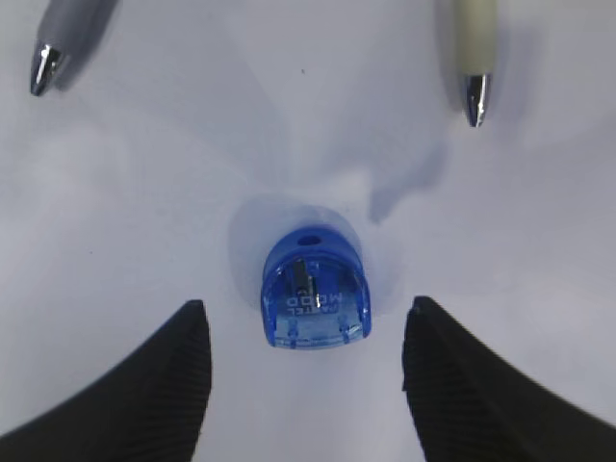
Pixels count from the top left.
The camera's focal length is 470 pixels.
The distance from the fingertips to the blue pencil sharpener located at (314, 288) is 3.0 cm.
